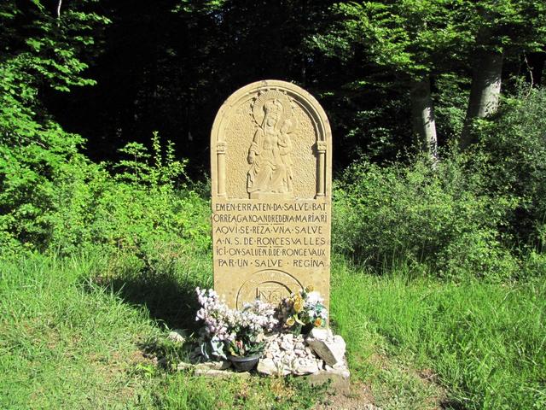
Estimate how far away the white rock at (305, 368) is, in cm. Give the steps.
Edge pixels: (294, 369), (320, 367)
Actual size: about 17.6 cm
Apparent size = sqrt((320 - 294)^2 + (369 - 367)^2) = 26 px
Focal length: about 440 px
Depth = focal length * actual size / apparent size = 440 * 17.6 / 26 = 297.8 cm
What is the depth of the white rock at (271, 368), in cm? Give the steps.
Edge pixels: (256, 367), (290, 370)
Actual size: about 23.1 cm
Apparent size = sqrt((290 - 256)^2 + (370 - 367)^2) = 34 px
Depth = focal length * actual size / apparent size = 440 * 23.1 / 34 = 298.9 cm
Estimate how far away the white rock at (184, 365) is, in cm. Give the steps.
Edge pixels: (177, 367), (194, 365)
Actual size: about 12.0 cm
Apparent size = sqrt((194 - 177)^2 + (367 - 365)^2) = 17 px
Depth = focal length * actual size / apparent size = 440 * 12.0 / 17 = 310.6 cm
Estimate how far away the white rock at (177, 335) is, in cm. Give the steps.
Edge pixels: (167, 336), (186, 337)
Actual size: about 14.4 cm
Apparent size = sqrt((186 - 167)^2 + (337 - 336)^2) = 19 px
Depth = focal length * actual size / apparent size = 440 * 14.4 / 19 = 333.5 cm
